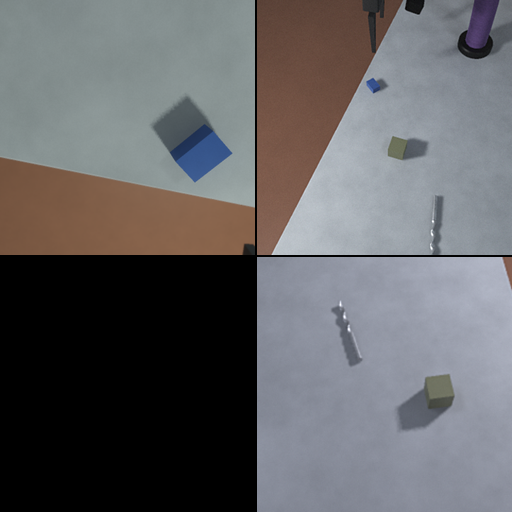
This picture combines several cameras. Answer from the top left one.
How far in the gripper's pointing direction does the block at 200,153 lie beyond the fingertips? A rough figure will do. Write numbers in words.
nine centimetres

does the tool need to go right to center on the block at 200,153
yes

